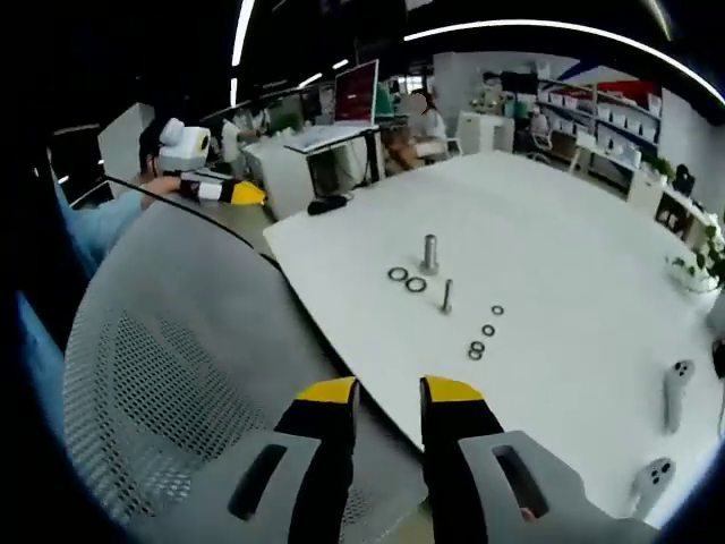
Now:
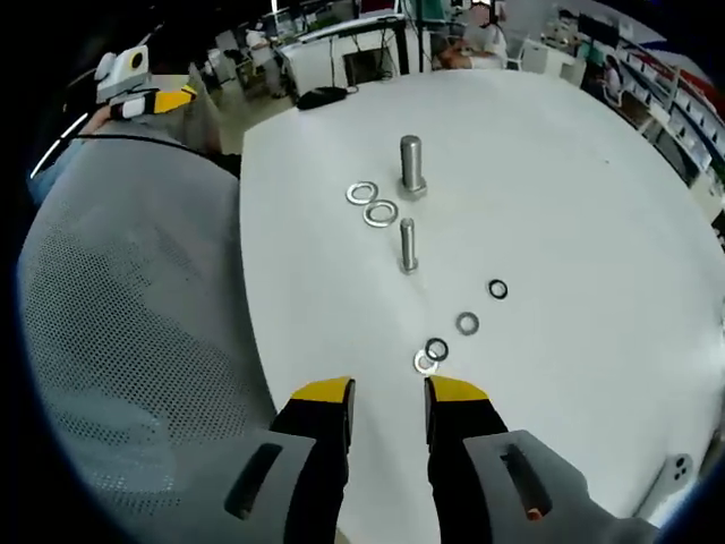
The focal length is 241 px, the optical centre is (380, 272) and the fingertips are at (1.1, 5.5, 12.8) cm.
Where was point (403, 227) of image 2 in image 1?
[448, 283]
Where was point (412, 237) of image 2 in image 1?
[451, 290]
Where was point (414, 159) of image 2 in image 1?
[432, 249]
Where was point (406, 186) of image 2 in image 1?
[427, 266]
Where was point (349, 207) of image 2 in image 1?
[391, 284]
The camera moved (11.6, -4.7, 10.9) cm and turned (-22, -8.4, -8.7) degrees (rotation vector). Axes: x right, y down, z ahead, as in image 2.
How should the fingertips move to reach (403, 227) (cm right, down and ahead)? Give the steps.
Same point in image 1: (448, 283)
Lens distortion: small
Without the rotation = (448, 283) rotated by (22, 8.4, 8.7) degrees = (498, 200)
Shift in x = 498 - 403 = 95 px
Pixels from centre = 498 - 380 = 118 px
Depth = (focal length · move right - pixels from centre · move ahead) / shift = (241 · 11.6 - 118 · 10.9) / 95 = (2795.6 - 1286.2) / 95 = 1509.4 / 95 = 15.9 cm
Right of the camera ≈ 1.6 cm
Down from the camera ≈ -3.1 cm
From the fingertips = (right, down, depth) - fingertips = (1.6, -3.1, 15.9) - (1.1, 5.5, 12.8) = (0.5, -8.6, 3.1) cm
Between the fingers? no
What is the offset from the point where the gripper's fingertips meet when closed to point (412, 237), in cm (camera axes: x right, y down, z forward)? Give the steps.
Same point in image 1: (451, 290)
Lens distortion: small
Without the rotation = (451, 290) rotated by (22, 8.4, 8.7) degrees = (499, 208)
Shift in x = 499 - 412 = 87 px
Pixels from centre = 499 - 380 = 119 px
Depth = (focal length · move right - pixels from centre · move ahead) / shift = (241 · 11.6 - 119 · 10.9) / 87 = (2795.6 - 1297.1) / 87 = 1498.5 / 87 = 17.2 cm
Right of the camera ≈ 2.4 cm
Down from the camera ≈ -2.6 cm
From the fingertips = (right, down, depth) - fingertips = (2.4, -2.6, 17.2) - (1.1, 5.5, 12.8) = (1.3, -8.1, 4.4) cm
Between the fingers? no
